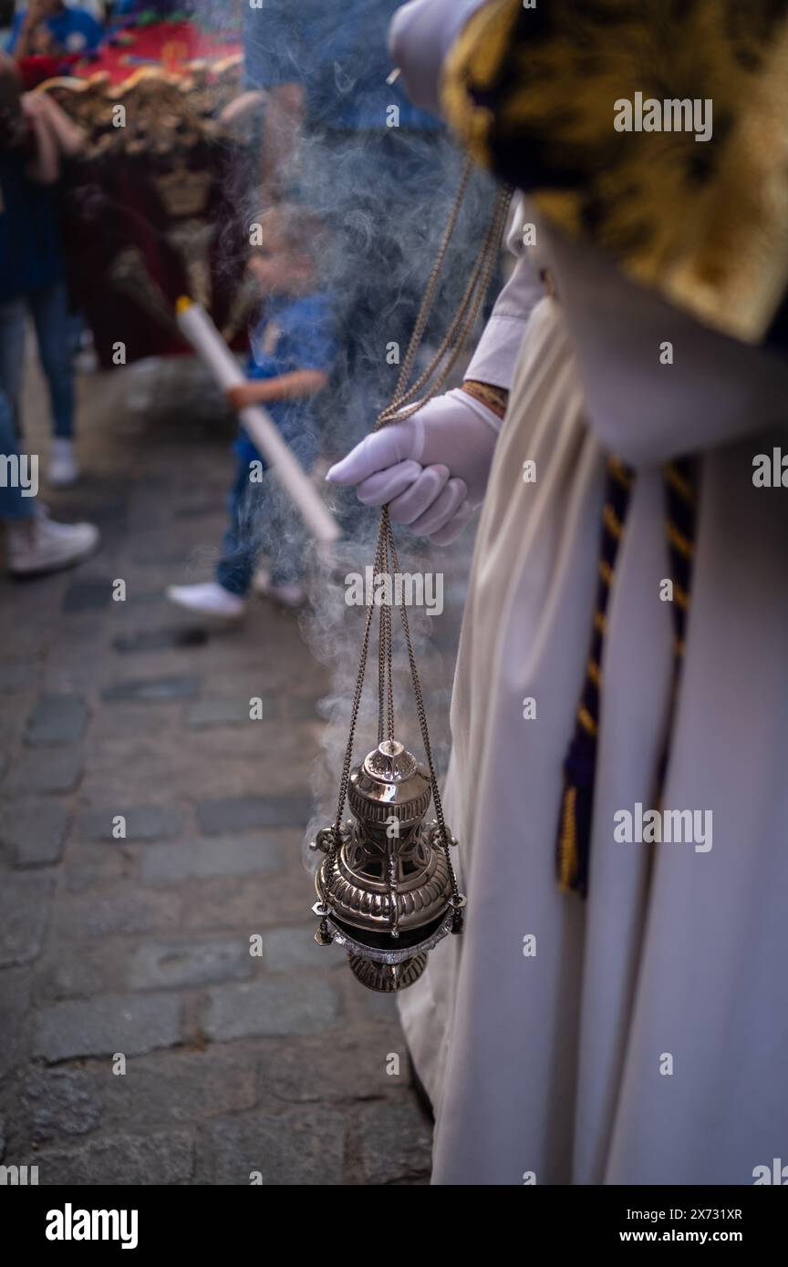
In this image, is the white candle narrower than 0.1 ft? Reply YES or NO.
NO
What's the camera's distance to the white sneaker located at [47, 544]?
12.7 ft
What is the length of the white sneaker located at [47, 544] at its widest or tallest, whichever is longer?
0.8 ft
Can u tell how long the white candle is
1.9 ft
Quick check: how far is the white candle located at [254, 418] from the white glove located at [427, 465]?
4.8 ft
